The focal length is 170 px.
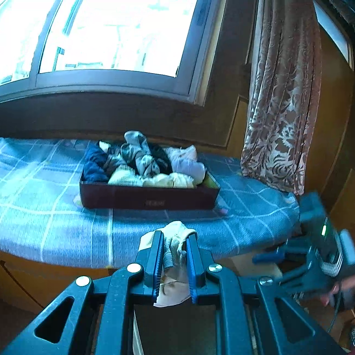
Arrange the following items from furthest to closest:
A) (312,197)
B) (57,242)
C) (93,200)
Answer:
(93,200), (57,242), (312,197)

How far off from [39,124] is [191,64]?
662mm

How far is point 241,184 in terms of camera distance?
0.52 metres

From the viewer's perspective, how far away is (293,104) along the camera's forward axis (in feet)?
1.49

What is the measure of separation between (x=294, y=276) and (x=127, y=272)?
192 mm

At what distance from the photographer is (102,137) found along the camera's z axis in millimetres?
570

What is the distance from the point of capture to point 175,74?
613 mm

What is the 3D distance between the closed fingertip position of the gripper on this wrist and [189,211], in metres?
0.21

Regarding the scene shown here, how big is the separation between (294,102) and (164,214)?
0.57 metres

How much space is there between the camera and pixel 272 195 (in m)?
0.48

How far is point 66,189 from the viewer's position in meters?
0.30

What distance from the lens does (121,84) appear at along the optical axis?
1.889 feet

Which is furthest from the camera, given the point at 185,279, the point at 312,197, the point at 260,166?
the point at 260,166

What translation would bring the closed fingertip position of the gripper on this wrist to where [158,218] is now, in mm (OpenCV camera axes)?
(-31, 29, 163)

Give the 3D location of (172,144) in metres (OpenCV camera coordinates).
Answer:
(-0.020, -0.131, 0.653)

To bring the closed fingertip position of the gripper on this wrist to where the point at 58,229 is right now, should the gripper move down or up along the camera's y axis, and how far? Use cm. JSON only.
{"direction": "down", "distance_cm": 3.3}

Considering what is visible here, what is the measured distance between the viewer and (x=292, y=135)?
47.8 centimetres

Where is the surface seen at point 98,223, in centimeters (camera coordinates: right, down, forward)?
(-12.6, 7.1, 24.0)

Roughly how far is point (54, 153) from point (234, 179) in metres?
0.59

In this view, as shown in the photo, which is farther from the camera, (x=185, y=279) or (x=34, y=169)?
(x=34, y=169)

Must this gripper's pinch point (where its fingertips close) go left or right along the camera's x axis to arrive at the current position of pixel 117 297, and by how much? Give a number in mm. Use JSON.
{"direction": "left", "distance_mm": 21}

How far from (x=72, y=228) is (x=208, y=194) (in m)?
0.26

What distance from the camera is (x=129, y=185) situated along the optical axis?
0.28m

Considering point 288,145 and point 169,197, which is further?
point 288,145

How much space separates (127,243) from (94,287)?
0.18m

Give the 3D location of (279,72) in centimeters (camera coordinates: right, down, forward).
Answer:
(36.9, -39.2, 43.7)

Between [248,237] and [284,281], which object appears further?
[248,237]
